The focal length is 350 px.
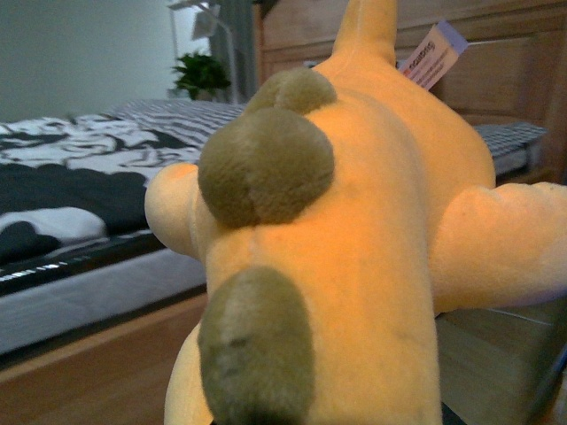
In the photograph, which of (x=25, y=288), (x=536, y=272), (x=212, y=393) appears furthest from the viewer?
(x=25, y=288)

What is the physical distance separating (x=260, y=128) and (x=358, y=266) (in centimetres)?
2.9

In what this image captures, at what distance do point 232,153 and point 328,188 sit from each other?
18mm

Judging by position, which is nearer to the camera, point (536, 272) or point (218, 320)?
point (218, 320)

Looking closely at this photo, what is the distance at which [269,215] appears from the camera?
0.06 m

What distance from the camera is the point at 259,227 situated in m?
0.06

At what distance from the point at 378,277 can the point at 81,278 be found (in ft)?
1.05

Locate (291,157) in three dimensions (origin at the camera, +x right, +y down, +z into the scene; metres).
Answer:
(0.001, -0.010, 0.061)

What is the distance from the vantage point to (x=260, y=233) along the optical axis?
0.205 ft

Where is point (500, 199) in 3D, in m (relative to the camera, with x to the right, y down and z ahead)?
(0.071, -0.006, 0.115)

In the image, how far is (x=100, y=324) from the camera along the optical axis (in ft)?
1.05

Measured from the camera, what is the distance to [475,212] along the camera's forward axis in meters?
0.11

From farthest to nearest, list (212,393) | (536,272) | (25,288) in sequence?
(25,288) → (536,272) → (212,393)

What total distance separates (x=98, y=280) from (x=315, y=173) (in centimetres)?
31.3

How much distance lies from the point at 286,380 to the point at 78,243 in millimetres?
338

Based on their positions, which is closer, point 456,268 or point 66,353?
point 456,268

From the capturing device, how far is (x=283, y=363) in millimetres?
51

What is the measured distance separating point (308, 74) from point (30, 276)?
0.31 metres

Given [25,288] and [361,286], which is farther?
[25,288]

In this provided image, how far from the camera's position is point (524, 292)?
0.363ft

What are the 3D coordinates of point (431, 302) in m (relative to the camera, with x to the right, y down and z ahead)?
(0.031, 0.018, 0.073)

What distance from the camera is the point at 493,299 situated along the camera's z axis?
4.47 inches

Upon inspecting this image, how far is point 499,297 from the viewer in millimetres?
112
